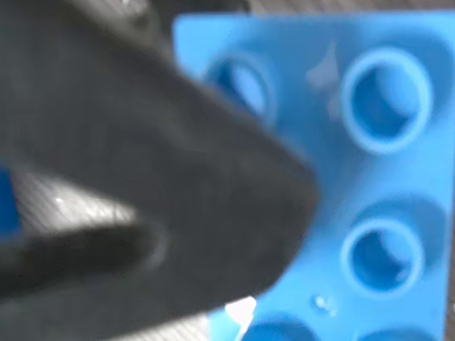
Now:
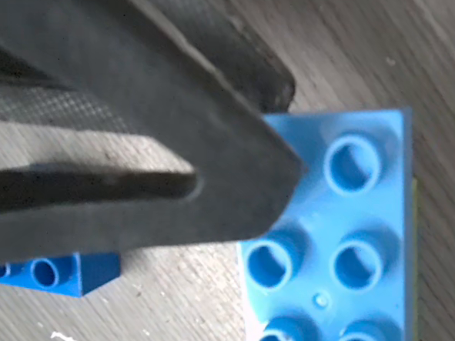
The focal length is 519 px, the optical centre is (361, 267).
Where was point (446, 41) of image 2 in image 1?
out of view
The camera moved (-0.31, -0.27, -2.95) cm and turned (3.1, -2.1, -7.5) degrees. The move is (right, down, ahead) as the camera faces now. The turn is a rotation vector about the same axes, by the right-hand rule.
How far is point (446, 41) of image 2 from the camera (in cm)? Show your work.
Match in image 1: out of view, so can't triangulate
Depth ≈ 13.4 cm
